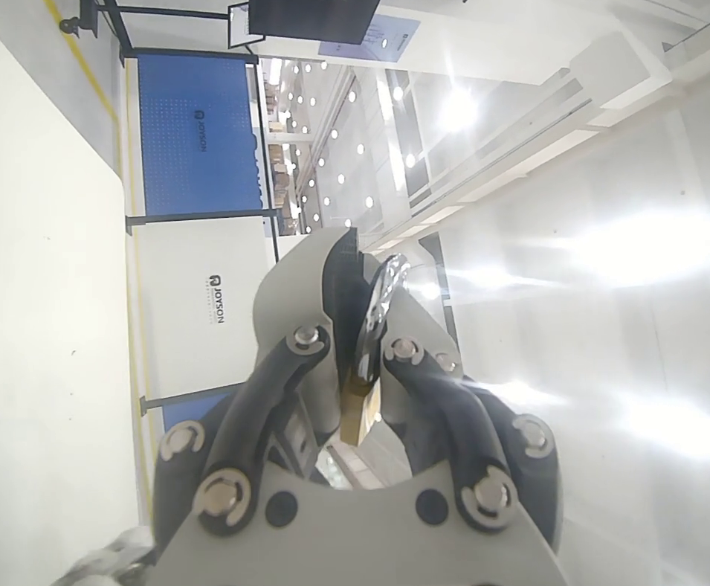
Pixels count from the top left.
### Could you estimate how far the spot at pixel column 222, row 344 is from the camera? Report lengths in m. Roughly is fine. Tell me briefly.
3.0 meters or so.

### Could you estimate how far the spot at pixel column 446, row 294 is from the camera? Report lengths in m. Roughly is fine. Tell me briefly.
6.9 meters or so.

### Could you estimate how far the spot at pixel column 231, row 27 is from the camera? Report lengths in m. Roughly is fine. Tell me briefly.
2.3 meters or so.

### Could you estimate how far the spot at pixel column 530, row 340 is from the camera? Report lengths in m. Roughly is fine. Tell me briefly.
5.6 meters or so.

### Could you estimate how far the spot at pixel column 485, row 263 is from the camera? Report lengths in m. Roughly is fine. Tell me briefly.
6.1 meters or so.

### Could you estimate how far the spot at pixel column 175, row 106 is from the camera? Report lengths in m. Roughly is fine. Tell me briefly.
2.9 meters or so.

